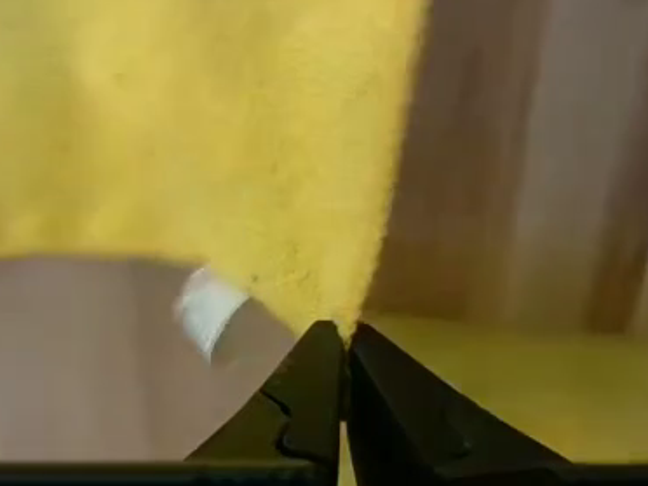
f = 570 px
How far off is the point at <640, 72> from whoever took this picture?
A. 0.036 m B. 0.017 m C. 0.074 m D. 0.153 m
D
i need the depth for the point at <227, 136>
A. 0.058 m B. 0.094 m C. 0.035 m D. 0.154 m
D
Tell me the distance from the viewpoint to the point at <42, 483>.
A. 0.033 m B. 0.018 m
A
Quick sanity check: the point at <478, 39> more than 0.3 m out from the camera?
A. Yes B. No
B
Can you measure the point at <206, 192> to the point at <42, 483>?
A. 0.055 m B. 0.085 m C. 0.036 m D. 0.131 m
D
